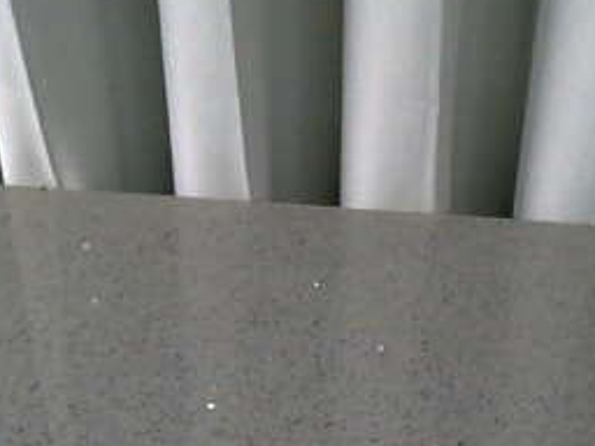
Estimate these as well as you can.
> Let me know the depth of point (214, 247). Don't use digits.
sixty-five centimetres
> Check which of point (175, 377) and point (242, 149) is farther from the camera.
point (242, 149)
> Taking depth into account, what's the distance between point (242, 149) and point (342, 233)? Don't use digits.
ten centimetres
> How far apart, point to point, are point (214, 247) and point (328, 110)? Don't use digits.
fourteen centimetres
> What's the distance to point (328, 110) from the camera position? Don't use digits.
seventy centimetres
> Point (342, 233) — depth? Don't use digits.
sixty-six centimetres
